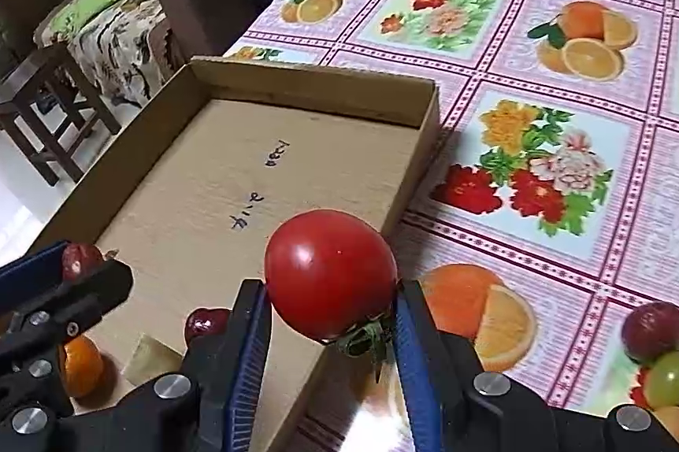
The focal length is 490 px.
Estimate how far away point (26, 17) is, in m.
2.553
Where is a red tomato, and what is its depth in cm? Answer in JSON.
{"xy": [329, 265], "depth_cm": 11.0}
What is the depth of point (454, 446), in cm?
6.9
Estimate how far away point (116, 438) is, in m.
0.063
